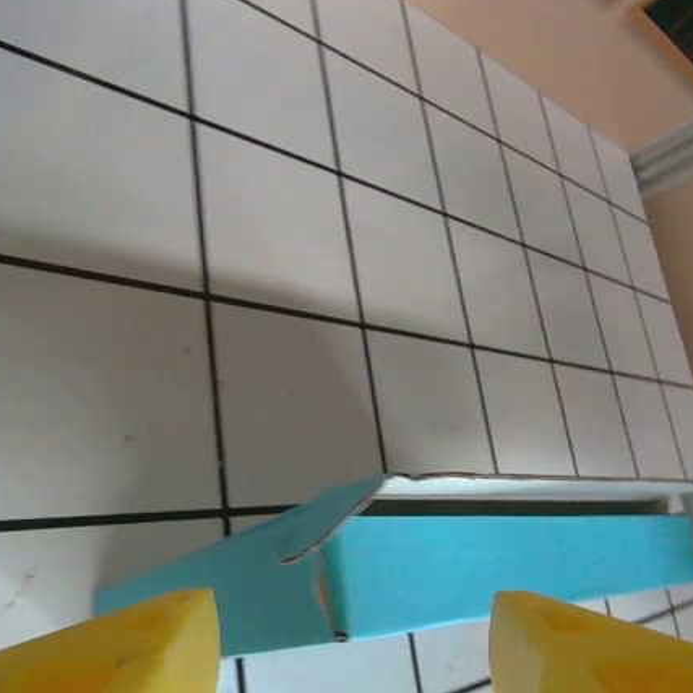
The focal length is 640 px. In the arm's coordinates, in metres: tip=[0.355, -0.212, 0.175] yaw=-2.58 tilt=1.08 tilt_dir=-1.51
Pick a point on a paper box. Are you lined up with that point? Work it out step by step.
Paper box: at (390, 554)
Spot straight below the gripper: (8, 649)
Error right in the picture: about 0.045 m
Error up in the picture: about 0.019 m
Picture right, in the arm's axes = (cos(yaw), sin(yaw)) = (cos(-2.58), sin(-2.58)) = (-0.846, -0.533)
Picture up, in the arm's axes = (-sin(yaw), cos(yaw)) = (0.533, -0.846)
Move = error right * picture right + error up * picture up = 0.045 * (-0.846, -0.533) + 0.019 * (0.533, -0.846) = (-0.028, -0.040) m
Target = tip + move = (0.355, -0.212) + (-0.028, -0.040) = (0.327, -0.252) m
Length of the move = sqrt((-0.028)^2 + (-0.040)^2) = 0.049 m
Lined up (within 0.02 m)? 0.049 >= 0.02, so no
